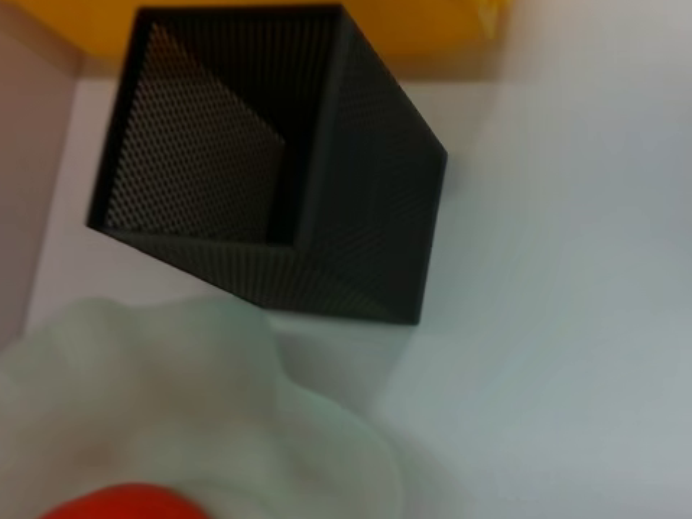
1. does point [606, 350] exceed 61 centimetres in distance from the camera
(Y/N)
N.
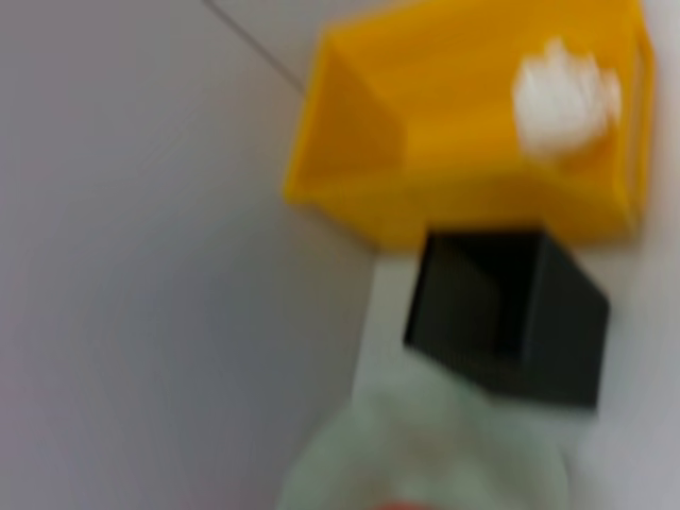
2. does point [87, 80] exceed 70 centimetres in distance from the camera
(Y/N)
N.
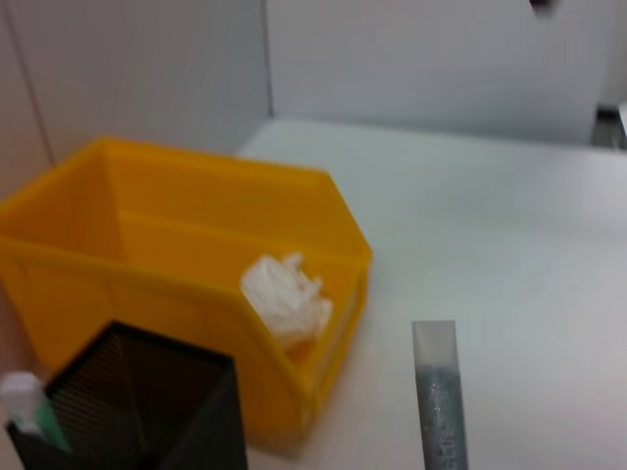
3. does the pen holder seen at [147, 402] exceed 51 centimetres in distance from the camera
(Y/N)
N.
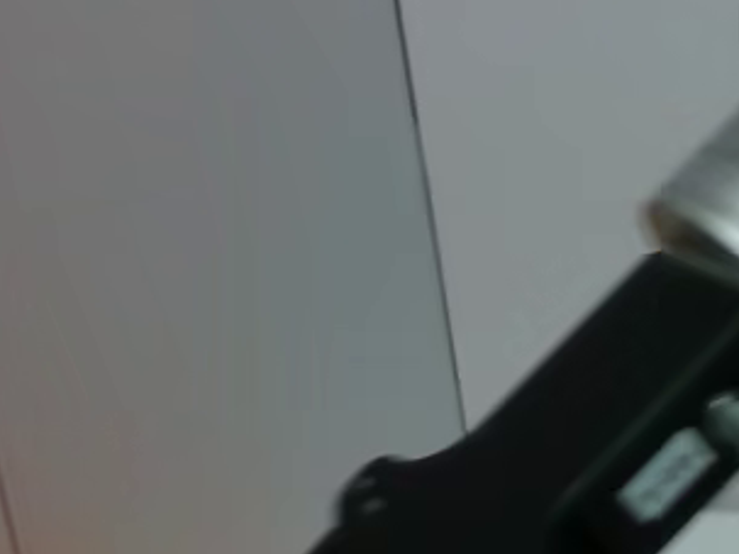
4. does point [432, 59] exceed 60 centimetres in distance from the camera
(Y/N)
Y.
